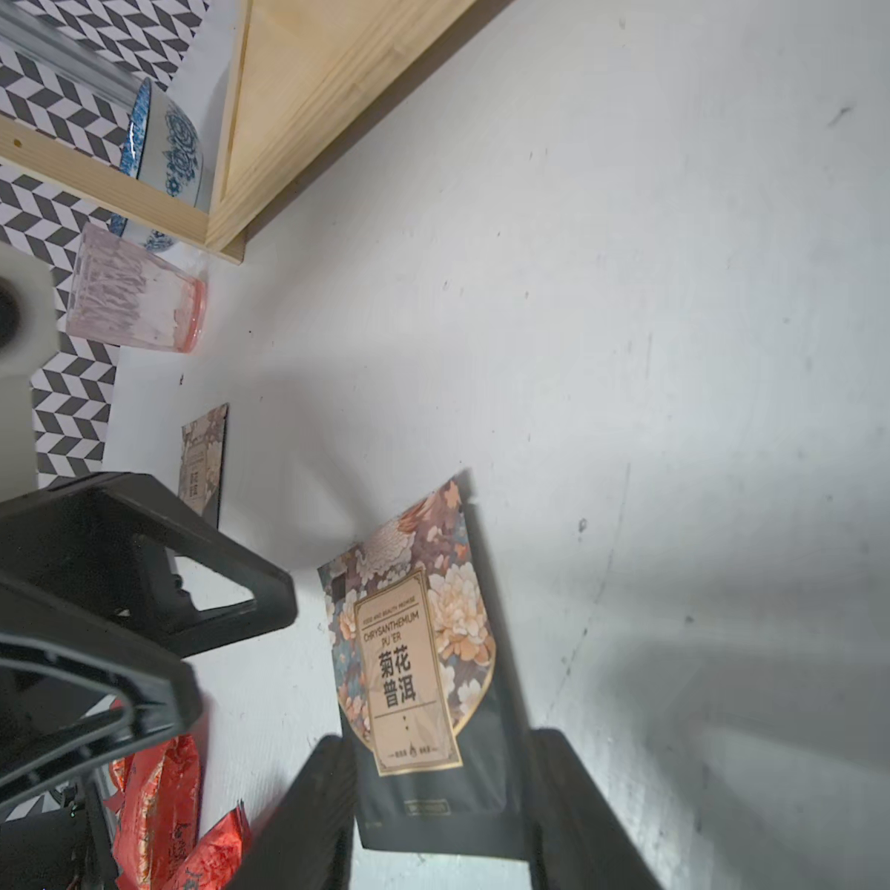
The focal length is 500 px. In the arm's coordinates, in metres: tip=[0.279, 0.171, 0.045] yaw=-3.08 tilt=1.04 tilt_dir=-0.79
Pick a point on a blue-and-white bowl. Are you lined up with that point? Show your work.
Blue-and-white bowl: at (159, 159)
Where the gripper would land if lowered vertically: (403, 746)
Gap right in the image ≈ -0.239 m
Gap up in the image ≈ 0.290 m
Image right, in the arm's axes = (cos(yaw), sin(yaw)) = (cos(-3.08), sin(-3.08)) = (-0.998, -0.062)
Image up, in the arm's axes = (-sin(yaw), cos(yaw)) = (0.062, -0.998)
Move = gap right × image right + gap up × image up = -0.239 × (-0.998, -0.062) + 0.290 × (0.062, -0.998) = (0.257, -0.275) m
New position = tip + move = (0.279, 0.171) + (0.257, -0.275) = (0.536, -0.104) m
Distance to move = √(0.257² + (-0.275)²) = 0.376 m
Lined up (within 0.02 m)? 0.376 ≥ 0.02, so no
